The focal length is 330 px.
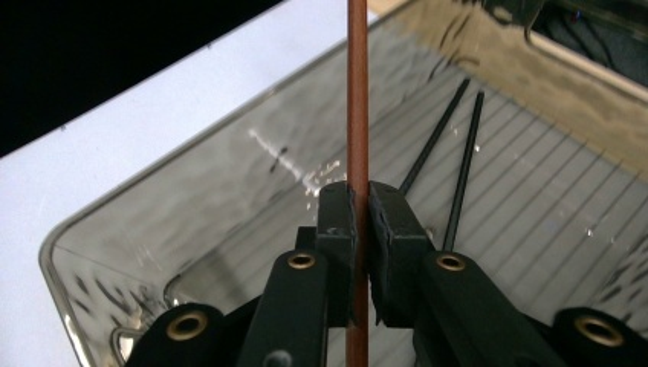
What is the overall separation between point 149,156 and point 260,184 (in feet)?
0.32

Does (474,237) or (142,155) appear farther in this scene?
(142,155)

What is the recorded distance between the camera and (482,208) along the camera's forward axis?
0.603 ft

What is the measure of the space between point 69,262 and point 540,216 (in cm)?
21.6

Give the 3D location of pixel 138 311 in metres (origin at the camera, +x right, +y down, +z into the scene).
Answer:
(-0.078, 0.054, 0.139)

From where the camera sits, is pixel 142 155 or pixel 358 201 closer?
pixel 358 201

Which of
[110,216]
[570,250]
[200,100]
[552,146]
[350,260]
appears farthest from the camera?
[200,100]

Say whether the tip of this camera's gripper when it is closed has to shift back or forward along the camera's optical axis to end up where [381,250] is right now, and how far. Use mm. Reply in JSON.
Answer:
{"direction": "back", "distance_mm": 34}

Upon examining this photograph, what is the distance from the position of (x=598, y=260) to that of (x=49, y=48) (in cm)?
38.6

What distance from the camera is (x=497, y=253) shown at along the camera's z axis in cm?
17.1

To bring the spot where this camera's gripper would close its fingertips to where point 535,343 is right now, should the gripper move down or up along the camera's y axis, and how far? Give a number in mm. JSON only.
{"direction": "down", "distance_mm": 17}

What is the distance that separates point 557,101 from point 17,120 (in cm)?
38.6

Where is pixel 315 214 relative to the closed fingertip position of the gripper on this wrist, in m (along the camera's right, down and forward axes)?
(-0.013, 0.011, 0.078)

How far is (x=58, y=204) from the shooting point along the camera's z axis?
0.21 m

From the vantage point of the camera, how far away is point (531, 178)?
0.19 meters

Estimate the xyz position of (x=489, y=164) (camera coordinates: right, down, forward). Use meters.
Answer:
(0.099, -0.011, 0.197)

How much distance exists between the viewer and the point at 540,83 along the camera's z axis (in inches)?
8.30

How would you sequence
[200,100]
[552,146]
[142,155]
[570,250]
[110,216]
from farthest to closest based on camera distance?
[200,100] → [142,155] → [552,146] → [570,250] → [110,216]

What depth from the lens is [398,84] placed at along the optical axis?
0.21m

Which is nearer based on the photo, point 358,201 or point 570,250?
point 358,201

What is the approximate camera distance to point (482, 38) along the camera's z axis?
0.22 m

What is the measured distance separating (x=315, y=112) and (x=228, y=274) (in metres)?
0.10

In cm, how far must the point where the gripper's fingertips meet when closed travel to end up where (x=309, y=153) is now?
8.4

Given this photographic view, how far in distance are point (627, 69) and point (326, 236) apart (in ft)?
0.66

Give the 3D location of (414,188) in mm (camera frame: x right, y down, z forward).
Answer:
(53, 3, 193)

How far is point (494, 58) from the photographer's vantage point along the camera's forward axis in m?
0.23

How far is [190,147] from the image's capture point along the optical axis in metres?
0.13
